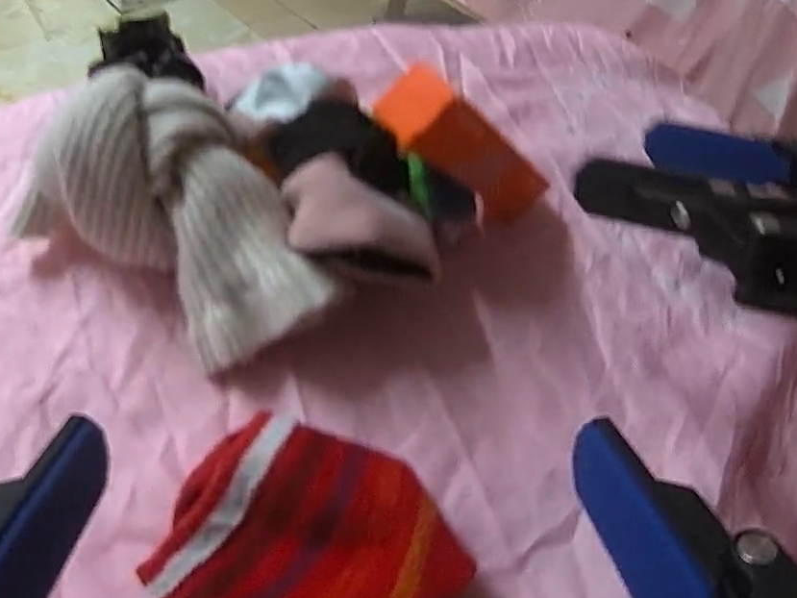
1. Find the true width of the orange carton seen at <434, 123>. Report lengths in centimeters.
around 2.3 cm
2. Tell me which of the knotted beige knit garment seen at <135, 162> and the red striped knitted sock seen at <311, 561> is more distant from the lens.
the knotted beige knit garment
